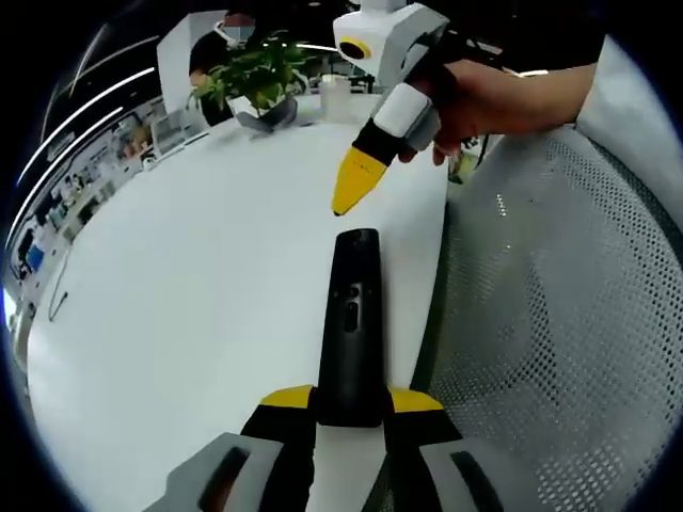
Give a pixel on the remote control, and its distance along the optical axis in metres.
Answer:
(351,331), 0.124 metres

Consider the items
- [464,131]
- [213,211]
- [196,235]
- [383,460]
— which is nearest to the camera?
[383,460]

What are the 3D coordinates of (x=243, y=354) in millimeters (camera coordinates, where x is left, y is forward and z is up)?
(76, 137, -56)

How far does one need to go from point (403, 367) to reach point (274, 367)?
3.26 inches

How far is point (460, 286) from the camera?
0.558 feet

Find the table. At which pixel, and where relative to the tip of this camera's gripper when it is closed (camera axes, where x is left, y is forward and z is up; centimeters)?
(192, 309), offset (13.8, 3.6, 1.9)

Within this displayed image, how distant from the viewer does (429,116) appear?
0.106m

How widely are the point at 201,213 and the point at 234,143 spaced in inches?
14.12

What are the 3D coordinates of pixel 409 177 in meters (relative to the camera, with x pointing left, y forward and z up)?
(-0.078, 0.285, 0.133)

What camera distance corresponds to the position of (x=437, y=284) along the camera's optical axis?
0.185 m

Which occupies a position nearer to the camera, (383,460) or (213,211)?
(383,460)

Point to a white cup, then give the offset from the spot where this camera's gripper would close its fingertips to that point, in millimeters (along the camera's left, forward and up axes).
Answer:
(336, 98), offset (39, 321, 496)

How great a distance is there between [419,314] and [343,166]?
111mm

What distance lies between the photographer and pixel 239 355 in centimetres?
13.7

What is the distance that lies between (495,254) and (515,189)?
0.199 ft

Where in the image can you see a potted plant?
(261, 80)

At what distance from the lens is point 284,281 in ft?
0.583

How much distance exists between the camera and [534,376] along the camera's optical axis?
3.19 inches

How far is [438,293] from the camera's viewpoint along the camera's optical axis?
179 millimetres

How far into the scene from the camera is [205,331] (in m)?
0.148

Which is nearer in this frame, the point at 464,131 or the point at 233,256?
the point at 464,131
